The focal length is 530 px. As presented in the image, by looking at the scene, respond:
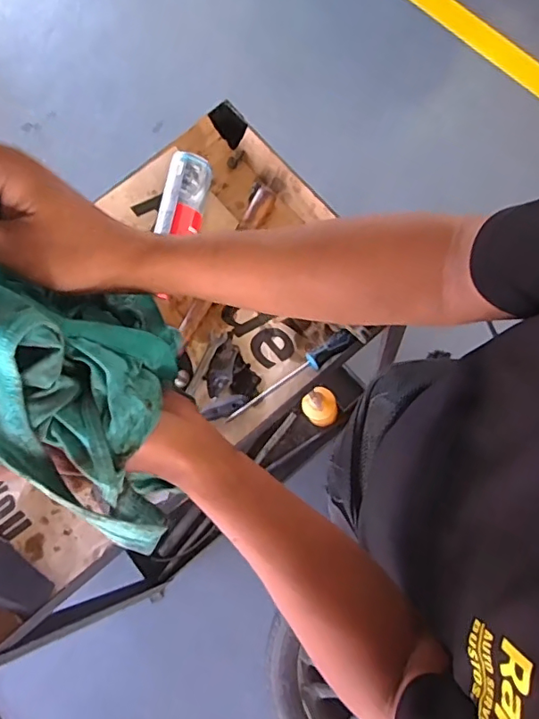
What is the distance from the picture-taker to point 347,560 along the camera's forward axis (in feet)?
1.288

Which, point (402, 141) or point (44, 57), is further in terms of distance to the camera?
point (402, 141)

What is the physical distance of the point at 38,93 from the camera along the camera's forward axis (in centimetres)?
186.1

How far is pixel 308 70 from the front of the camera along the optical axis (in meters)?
2.076

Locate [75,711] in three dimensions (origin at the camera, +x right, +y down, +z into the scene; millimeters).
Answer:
(-532, 967, 1440)

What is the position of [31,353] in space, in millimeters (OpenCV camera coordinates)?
(-135, -3, 305)

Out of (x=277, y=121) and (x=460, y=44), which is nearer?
(x=460, y=44)

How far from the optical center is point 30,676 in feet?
4.731

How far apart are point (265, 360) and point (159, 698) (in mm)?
1210

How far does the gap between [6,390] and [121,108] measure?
1.963m

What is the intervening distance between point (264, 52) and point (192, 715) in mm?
2279

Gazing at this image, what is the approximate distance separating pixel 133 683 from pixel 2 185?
61.15 inches

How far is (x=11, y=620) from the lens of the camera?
736mm

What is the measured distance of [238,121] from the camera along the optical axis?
2.819 feet

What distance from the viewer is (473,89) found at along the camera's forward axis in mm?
1852

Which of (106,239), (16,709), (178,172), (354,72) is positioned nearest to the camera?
(106,239)

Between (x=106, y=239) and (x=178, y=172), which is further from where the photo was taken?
(x=178, y=172)

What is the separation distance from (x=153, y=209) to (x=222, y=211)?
0.369 feet

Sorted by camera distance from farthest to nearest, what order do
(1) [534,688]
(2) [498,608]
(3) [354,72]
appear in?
(3) [354,72], (2) [498,608], (1) [534,688]

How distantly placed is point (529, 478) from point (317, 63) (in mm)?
2162

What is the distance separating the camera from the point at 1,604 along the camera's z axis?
723 mm

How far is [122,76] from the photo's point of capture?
6.523ft

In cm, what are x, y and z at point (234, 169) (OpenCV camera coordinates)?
(-5.7, -30.8, 86.9)
